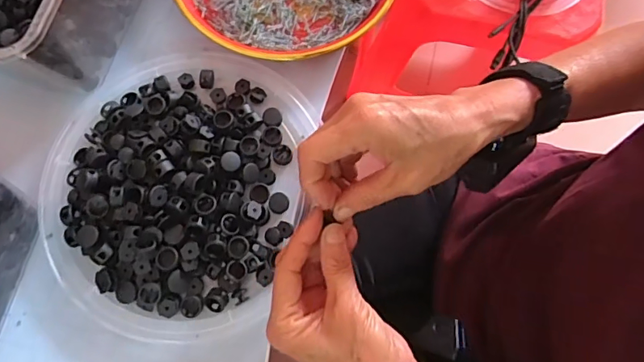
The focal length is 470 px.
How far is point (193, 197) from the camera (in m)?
0.371
